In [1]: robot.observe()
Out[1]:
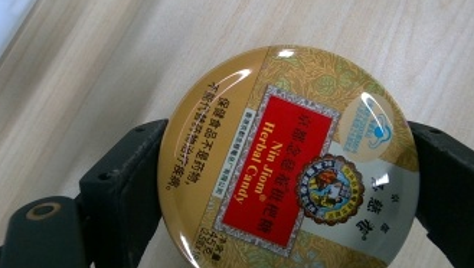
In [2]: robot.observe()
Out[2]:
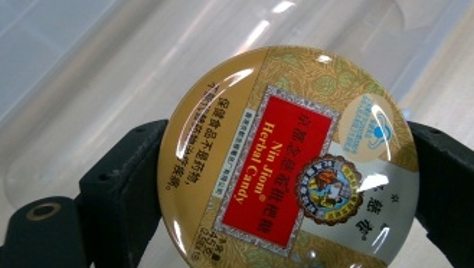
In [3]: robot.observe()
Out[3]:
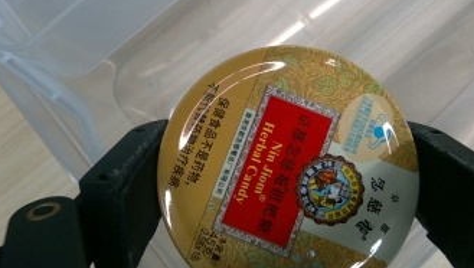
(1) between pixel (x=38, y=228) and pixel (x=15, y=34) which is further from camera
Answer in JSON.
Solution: {"estimate": "pixel (x=15, y=34)"}
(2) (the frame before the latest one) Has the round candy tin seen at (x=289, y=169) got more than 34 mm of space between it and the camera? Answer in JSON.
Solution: {"estimate": true}
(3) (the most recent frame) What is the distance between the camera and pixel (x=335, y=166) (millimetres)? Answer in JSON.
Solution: {"estimate_mm": 77}
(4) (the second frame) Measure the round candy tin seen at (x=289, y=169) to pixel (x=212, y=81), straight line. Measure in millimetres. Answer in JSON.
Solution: {"estimate_mm": 29}
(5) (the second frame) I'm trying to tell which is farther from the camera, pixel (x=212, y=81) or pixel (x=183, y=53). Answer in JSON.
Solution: {"estimate": "pixel (x=183, y=53)"}
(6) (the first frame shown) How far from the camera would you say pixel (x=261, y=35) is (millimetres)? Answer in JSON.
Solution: {"estimate_mm": 136}
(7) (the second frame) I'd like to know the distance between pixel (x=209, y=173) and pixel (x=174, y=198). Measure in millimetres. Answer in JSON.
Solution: {"estimate_mm": 11}
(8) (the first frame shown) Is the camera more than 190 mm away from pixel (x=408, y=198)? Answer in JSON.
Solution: {"estimate": false}
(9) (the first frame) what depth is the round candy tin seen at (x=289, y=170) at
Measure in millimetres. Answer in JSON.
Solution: {"estimate_mm": 77}
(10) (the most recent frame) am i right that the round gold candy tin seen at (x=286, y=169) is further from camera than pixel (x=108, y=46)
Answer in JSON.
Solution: {"estimate": false}
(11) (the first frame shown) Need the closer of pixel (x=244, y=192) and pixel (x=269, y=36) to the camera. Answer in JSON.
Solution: {"estimate": "pixel (x=244, y=192)"}
